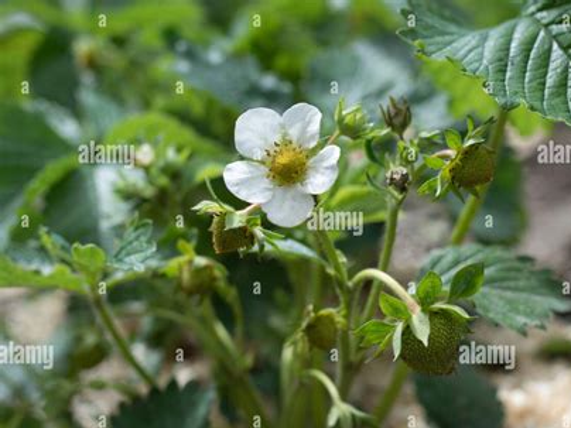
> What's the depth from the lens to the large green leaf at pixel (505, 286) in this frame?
342 millimeters, roughly.
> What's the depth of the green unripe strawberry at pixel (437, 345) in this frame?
300 millimeters, roughly.
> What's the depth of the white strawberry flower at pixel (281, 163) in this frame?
309 millimeters, roughly.
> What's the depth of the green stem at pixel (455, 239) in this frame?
366 millimeters, roughly.
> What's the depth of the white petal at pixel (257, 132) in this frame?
313 millimeters, roughly.
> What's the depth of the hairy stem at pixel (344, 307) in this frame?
327 millimeters, roughly.
